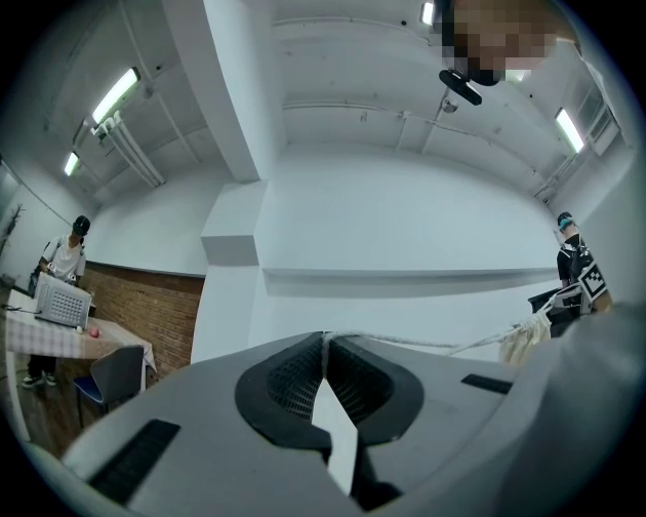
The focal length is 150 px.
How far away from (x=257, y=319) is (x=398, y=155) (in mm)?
2248

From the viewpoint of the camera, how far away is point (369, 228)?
1.129 metres

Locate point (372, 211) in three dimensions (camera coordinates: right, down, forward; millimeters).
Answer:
(404, -379, 1197)

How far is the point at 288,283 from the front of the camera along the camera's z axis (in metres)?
1.126

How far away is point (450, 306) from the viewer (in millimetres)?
1016

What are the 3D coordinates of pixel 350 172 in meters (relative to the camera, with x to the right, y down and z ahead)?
(0.272, -0.852, 1.413)

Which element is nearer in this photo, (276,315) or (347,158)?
(276,315)

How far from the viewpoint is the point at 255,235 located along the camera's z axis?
0.911 meters

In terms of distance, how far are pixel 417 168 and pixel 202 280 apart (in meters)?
2.496

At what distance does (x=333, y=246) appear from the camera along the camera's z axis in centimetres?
106.8

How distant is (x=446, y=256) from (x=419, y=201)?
0.571 m

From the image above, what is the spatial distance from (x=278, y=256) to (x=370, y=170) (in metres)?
1.261

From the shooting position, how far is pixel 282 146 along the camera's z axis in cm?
152.7

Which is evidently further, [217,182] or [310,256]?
[217,182]

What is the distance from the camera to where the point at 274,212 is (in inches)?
46.60

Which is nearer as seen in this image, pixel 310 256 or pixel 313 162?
pixel 310 256

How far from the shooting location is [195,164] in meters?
1.725
